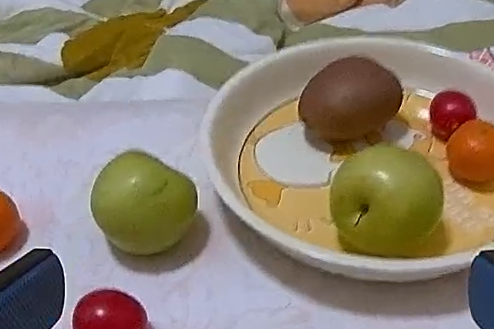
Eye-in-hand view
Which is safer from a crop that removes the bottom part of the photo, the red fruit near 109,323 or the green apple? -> The green apple
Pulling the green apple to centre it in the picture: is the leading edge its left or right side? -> Right
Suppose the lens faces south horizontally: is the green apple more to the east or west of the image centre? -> East
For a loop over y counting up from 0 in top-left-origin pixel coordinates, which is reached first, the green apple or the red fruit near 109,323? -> The green apple
